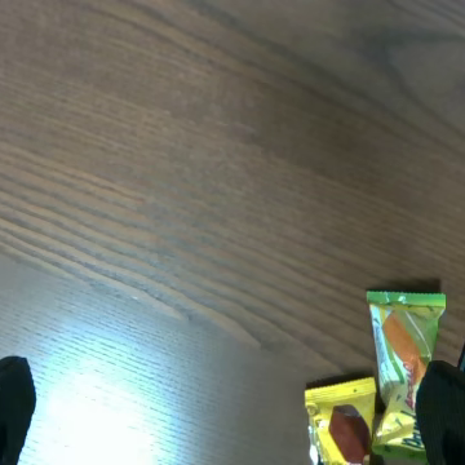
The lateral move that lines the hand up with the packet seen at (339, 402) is 8.8 cm right.
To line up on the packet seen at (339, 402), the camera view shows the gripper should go down.
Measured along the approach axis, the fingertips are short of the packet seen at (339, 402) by 15.6 cm.
